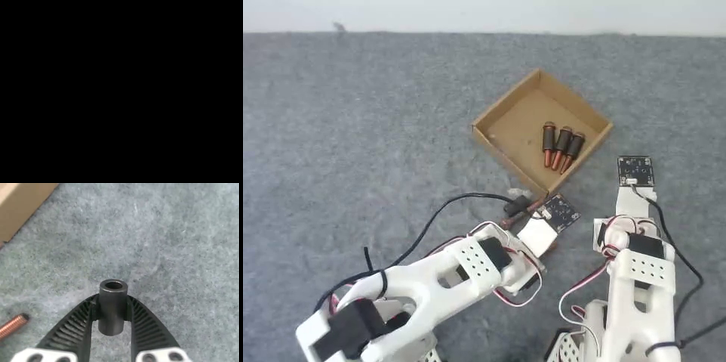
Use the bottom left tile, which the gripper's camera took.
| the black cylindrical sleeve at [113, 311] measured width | 19 mm |
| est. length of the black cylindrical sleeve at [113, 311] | 40 mm |
